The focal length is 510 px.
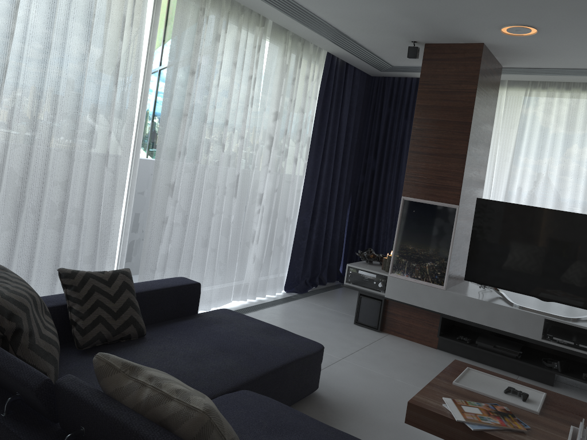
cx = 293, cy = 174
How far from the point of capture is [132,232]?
3789mm

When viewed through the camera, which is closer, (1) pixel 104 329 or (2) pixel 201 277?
(1) pixel 104 329

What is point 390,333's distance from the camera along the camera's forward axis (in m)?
4.41

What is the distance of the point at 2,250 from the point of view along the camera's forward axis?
2837 mm

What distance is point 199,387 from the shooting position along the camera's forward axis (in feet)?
7.26

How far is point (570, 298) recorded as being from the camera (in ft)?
12.5

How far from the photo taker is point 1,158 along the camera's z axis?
2.76 metres

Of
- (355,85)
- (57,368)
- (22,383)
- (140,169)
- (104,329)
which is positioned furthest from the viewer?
(355,85)

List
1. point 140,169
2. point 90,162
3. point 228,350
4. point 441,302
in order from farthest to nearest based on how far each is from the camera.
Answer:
point 441,302 → point 140,169 → point 90,162 → point 228,350

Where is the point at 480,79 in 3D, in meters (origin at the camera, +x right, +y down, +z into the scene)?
(1.54, -0.79, 4.19)

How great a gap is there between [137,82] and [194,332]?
1698 mm

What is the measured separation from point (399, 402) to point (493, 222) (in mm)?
1770

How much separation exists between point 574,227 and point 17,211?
3817 mm

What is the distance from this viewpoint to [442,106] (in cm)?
429

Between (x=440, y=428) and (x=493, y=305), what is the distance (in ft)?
6.29

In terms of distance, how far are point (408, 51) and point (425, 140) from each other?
0.79 meters

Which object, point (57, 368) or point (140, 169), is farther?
point (140, 169)

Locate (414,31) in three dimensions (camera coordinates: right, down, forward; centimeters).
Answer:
(98, -116, 411)

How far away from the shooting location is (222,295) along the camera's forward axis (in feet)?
14.5

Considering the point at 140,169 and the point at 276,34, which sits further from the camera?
the point at 276,34

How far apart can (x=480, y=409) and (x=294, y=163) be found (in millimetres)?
3100

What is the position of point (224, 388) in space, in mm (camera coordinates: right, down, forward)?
(-306, 957, 2264)

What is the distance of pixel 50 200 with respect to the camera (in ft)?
10.1
